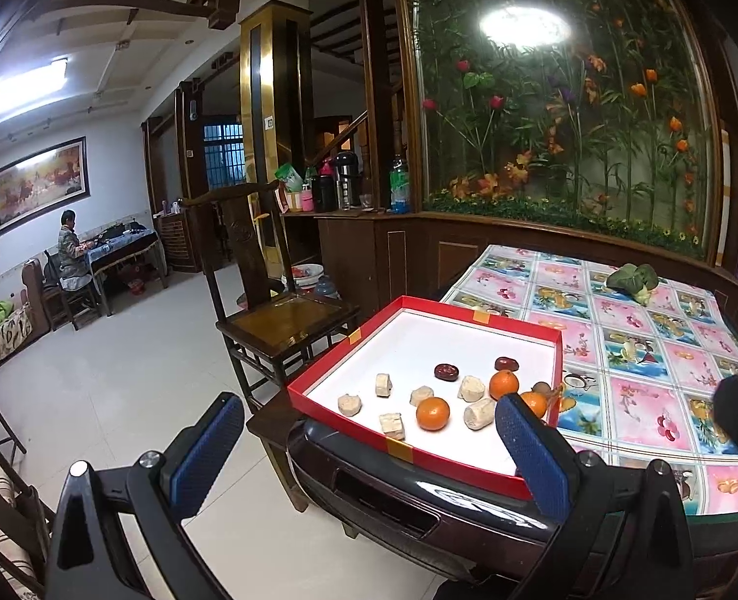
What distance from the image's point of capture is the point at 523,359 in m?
0.356

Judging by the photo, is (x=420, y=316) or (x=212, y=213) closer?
(x=420, y=316)

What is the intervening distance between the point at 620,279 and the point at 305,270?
183.2 cm

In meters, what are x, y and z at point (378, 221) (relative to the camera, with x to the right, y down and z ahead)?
(0.054, -0.432, 1.635)

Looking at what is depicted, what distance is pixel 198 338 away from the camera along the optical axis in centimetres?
192.2

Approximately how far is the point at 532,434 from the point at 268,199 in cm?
232.7

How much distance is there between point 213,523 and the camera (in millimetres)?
728

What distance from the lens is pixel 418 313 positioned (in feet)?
1.590

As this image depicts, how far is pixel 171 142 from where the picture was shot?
3132 millimetres

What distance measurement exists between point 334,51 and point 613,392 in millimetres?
4737

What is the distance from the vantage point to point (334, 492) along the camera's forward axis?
9.56 inches

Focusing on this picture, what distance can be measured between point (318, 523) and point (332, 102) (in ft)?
18.924

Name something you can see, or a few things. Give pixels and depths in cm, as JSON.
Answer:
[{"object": "chair", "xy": [285, 318], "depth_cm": 110.5}]

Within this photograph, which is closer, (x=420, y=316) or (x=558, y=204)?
(x=420, y=316)

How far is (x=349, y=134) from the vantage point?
1.915m

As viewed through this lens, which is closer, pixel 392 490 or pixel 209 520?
pixel 392 490

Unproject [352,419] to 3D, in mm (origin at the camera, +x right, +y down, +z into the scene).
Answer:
(-16, 120, 289)

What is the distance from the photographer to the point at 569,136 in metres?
1.093
